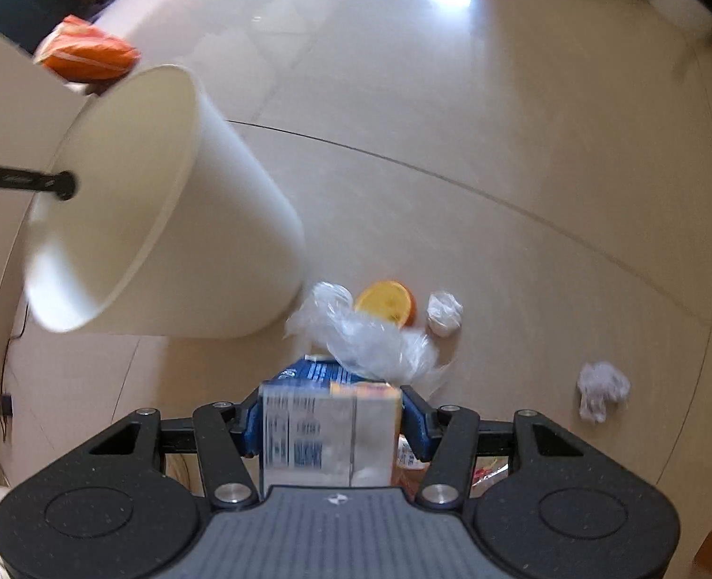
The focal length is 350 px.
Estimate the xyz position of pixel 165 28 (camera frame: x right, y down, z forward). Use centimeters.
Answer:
(-57.9, -83.8, 74.7)

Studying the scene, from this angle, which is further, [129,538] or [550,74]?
[550,74]

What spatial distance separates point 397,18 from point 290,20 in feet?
0.796

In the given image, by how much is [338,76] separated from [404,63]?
11.6cm

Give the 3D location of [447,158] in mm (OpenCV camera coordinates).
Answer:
(129, -184, 459)

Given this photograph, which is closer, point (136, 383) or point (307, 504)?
point (307, 504)

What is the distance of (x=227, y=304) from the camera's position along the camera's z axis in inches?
12.67

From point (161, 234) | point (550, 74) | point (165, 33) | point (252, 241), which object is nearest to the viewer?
point (161, 234)

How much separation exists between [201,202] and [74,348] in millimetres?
596

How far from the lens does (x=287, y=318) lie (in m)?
0.457

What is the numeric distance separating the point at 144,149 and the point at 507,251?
0.462 meters

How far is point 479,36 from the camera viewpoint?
492mm

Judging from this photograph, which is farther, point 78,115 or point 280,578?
point 78,115

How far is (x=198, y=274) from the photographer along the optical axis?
24.9 centimetres

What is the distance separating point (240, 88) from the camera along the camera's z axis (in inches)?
22.77

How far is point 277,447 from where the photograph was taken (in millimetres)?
101

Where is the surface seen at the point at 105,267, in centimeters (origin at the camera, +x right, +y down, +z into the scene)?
(-27.1, -2.7, 31.1)

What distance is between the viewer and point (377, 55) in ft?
1.722

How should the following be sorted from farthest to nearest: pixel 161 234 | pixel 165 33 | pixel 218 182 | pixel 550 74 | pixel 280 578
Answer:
pixel 165 33 > pixel 550 74 > pixel 218 182 > pixel 161 234 > pixel 280 578

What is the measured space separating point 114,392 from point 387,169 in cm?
58.1

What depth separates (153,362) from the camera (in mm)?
480

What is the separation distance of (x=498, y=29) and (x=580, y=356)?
589 mm

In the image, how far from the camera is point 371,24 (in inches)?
21.51
